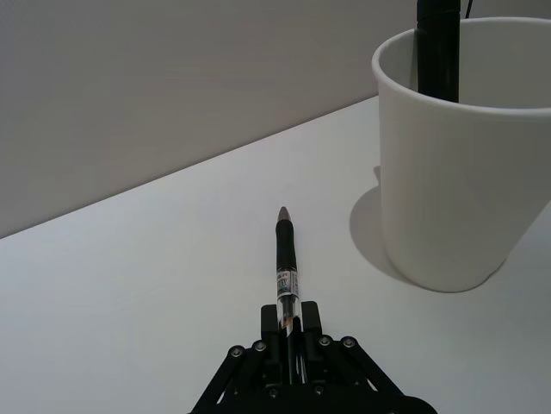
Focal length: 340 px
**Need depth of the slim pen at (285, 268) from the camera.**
roughly 7.5 in

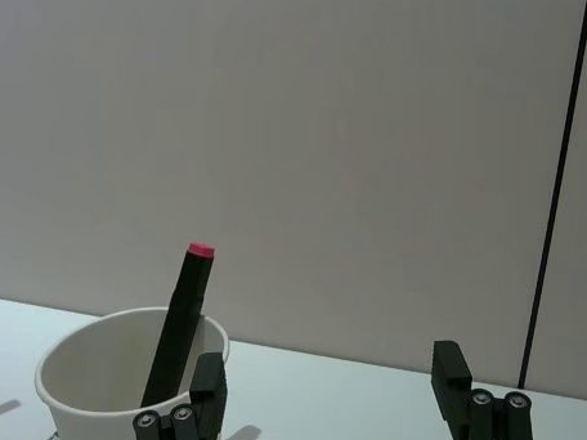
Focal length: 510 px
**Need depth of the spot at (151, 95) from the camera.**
roughly 16.2 in

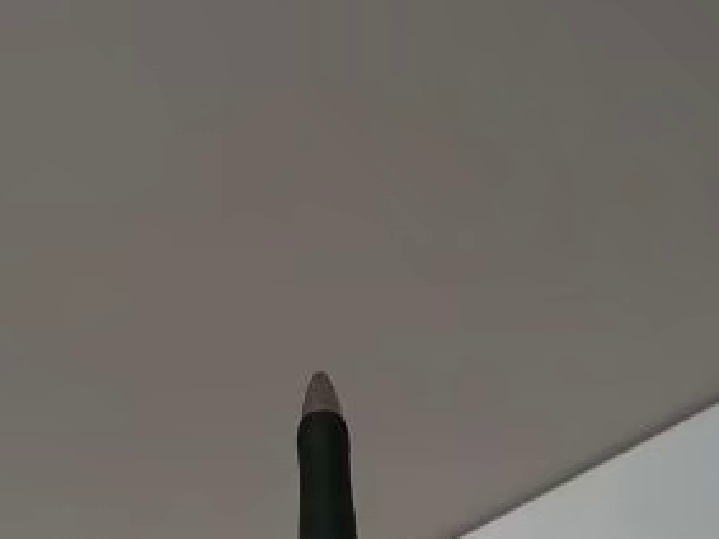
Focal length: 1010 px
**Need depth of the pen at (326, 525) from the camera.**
roughly 7.4 in

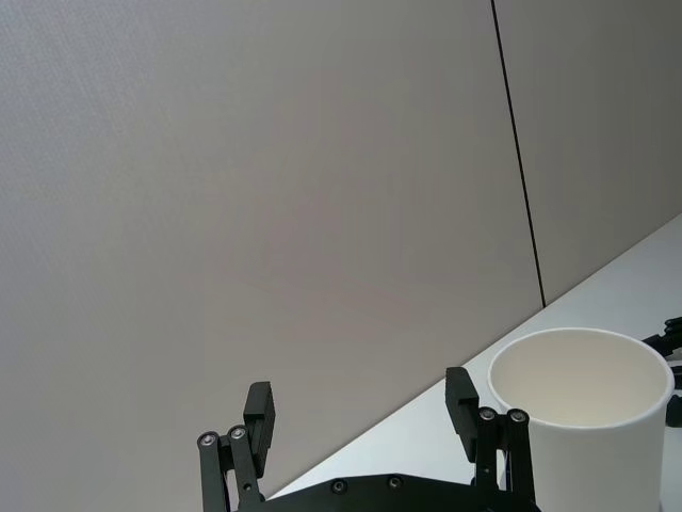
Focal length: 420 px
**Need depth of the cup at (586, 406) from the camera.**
roughly 10.5 in

